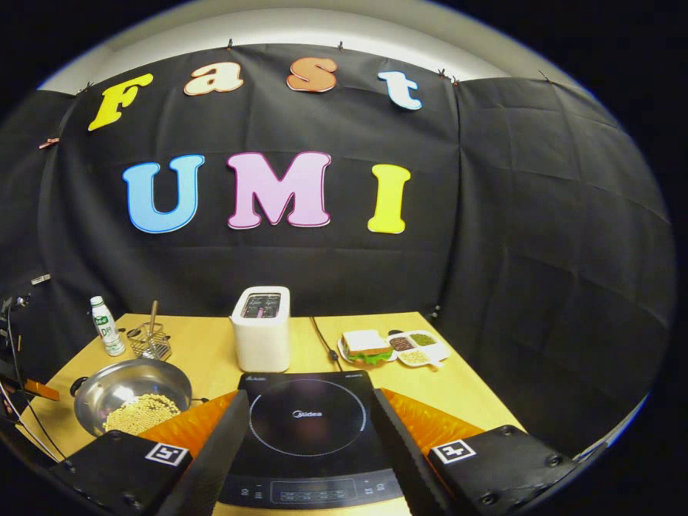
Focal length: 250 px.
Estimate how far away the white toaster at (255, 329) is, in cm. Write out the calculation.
Real size: about 12.2 cm
Endpoints: (234, 329), (289, 329)
Size in pixels = 289 - 234 = 55 px
Distance = focal length * real size / size in pixels = 250 * 12.2 / 55 = 55.5 cm
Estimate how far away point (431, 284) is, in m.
1.091
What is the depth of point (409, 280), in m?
1.062
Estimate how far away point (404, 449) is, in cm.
7.8
